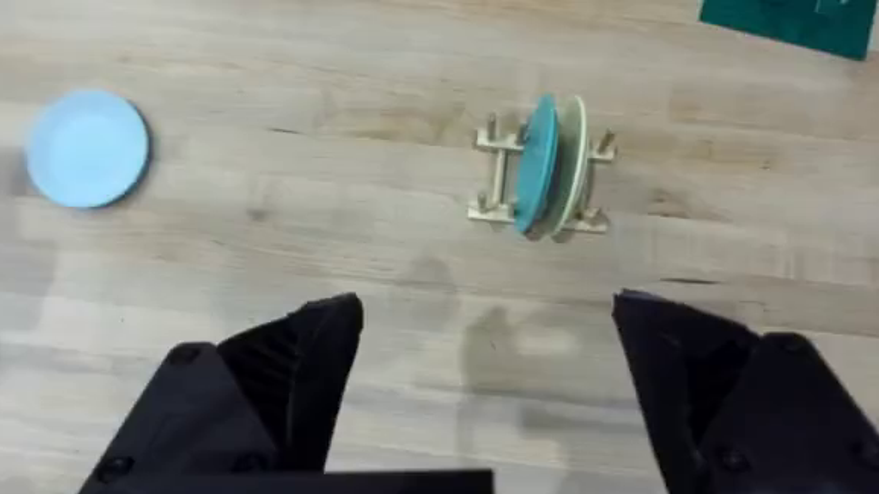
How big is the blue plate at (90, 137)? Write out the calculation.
Real span ≈ 11.9 cm
Edges: (28, 149), (148, 149)
Apparent span = 148 − 28 = 120 px
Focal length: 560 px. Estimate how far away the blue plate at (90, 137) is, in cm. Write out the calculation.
Depth = focal length × real span / apparent span = 560 × 11.9 / 120 = 55.5 cm
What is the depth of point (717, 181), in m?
0.519
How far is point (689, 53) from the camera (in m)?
0.534
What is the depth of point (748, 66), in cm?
53.1
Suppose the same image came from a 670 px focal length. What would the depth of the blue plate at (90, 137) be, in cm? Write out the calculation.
Depth = focal length × real span / apparent span = 670 × 11.9 / 120 = 66.4 cm
